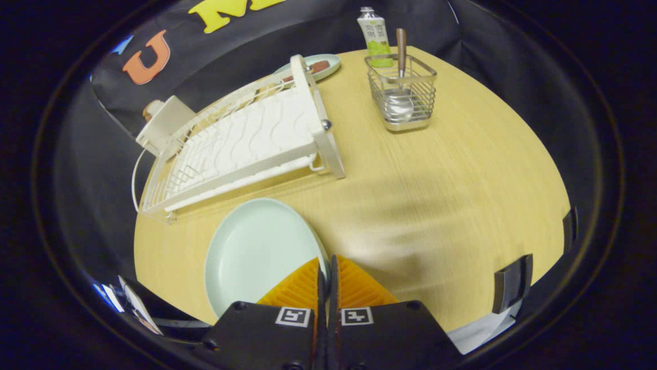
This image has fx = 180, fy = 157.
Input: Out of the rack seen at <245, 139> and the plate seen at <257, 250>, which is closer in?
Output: plate
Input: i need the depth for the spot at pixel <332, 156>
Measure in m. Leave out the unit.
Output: 0.178
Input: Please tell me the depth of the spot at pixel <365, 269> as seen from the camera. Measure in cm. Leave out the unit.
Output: 16.2
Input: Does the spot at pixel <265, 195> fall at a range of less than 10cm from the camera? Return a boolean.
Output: false
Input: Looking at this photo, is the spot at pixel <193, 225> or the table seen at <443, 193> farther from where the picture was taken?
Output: spot at pixel <193, 225>
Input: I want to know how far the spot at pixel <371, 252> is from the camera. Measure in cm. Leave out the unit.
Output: 17.0
